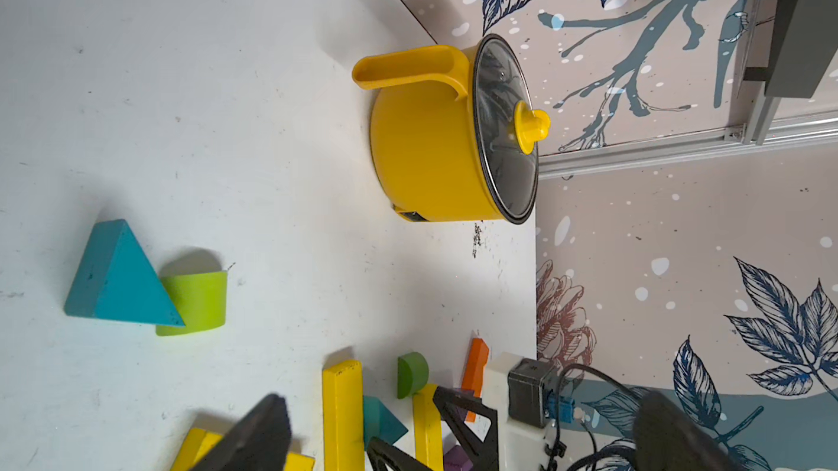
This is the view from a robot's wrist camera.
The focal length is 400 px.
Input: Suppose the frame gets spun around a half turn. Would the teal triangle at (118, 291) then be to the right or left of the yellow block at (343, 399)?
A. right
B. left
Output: A.
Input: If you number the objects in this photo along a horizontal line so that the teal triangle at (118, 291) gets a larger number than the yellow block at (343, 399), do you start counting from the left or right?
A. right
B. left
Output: A.
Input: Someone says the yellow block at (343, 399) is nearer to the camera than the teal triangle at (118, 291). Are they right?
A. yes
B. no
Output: B.
